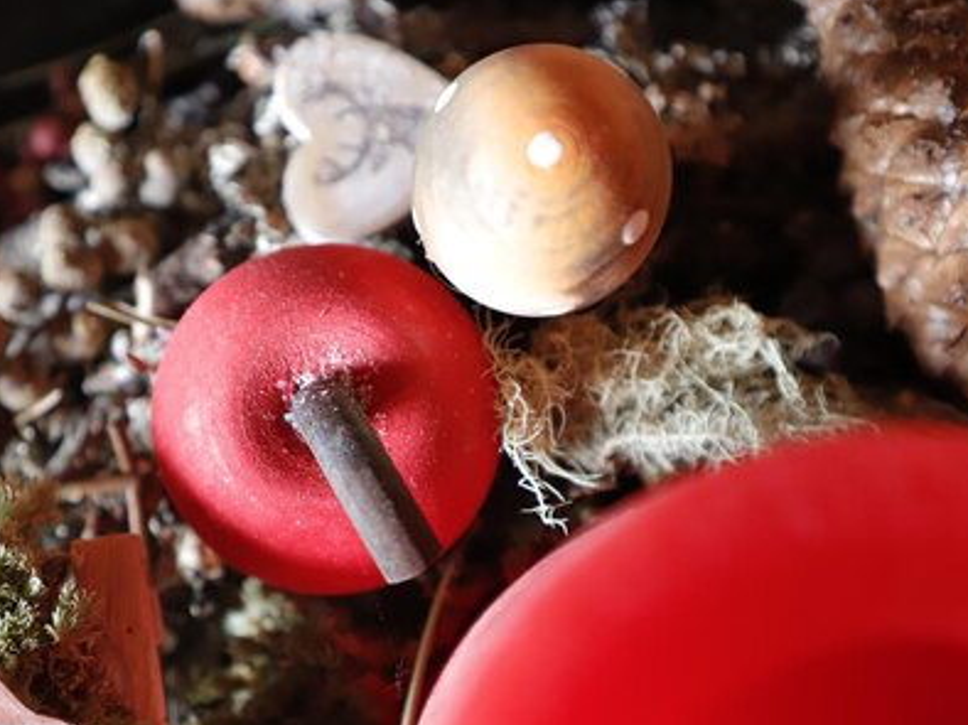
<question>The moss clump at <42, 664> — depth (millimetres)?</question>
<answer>304</answer>
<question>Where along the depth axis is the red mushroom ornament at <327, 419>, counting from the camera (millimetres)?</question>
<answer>301</answer>
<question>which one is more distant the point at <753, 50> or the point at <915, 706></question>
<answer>point at <753, 50></answer>
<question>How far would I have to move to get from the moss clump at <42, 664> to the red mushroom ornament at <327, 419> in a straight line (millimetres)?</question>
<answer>49</answer>
